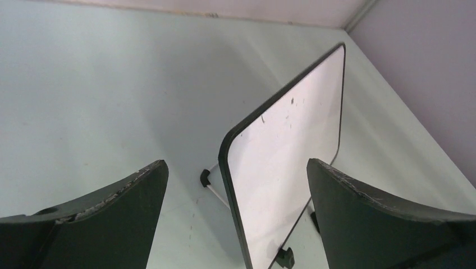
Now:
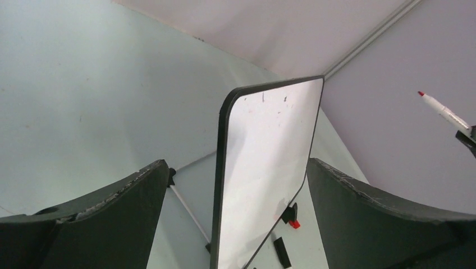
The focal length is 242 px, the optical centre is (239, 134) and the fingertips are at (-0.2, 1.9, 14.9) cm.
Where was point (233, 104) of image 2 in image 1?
[229, 146]
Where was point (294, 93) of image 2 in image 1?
[304, 88]
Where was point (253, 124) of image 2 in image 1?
[257, 145]
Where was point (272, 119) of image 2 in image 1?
[280, 127]
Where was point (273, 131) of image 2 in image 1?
[284, 135]
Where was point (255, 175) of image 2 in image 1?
[272, 178]
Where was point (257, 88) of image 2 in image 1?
[253, 117]
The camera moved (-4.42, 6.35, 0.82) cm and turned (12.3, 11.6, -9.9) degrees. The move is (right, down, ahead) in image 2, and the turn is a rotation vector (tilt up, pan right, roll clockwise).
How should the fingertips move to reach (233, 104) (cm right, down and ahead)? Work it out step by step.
Match in image 1: (229, 146)
Lens distortion: small
Without the rotation = (229, 146) rotated by (-12.3, -11.6, 9.9) degrees = (171, 194)
Disparity in y = 194 - 104 = 90 px
Pixels from centre = 194 - 134 = 60 px
Depth = (focal length · move down - pixels from centre · move ahead) / disparity = (242 · 6.35 - 60 · 0.82) / 90 = (1536.7 - 49.2) / 90 = 1487.5 / 90 = 16.5 cm
Right of the camera = (x - centre x) · depth / focal length = (233 - 239) · 16.5 / 242 = -0.4 cm
Down from the camera = (y - centre y) · depth / focal length = (104 - 134) · 16.5 / 242 = -2.0 cm
Offset = (right, down, depth) - fingertips = (-0.4, -2.0, 16.5) - (-0.2, 1.9, 14.9) = (-0.2, -3.9, 1.6) cm
Between the fingers? no
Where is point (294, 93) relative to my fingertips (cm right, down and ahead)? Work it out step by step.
Match in image 1: (304, 88)
Lens distortion: small
Without the rotation = (304, 88) rotated by (-12.3, -11.6, 9.9) degrees = (255, 148)
Disparity in y = 148 - 93 = 55 px
Pixels from centre = 148 - 134 = 14 px
Depth = (focal length · move down - pixels from centre · move ahead) / disparity = (242 · 6.35 - 14 · 0.82) / 55 = (1536.7 - 11.48) / 55 = 1525.22 / 55 = 27.7 cm
Right of the camera = (x - centre x) · depth / focal length = (294 - 239) · 27.7 / 242 = 6.3 cm
Down from the camera = (y - centre y) · depth / focal length = (93 - 134) · 27.7 / 242 = -4.7 cm
Offset = (right, down, depth) - fingertips = (6.3, -4.7, 27.7) - (-0.2, 1.9, 14.9) = (6.5, -6.6, 12.8) cm
Between the fingers? no
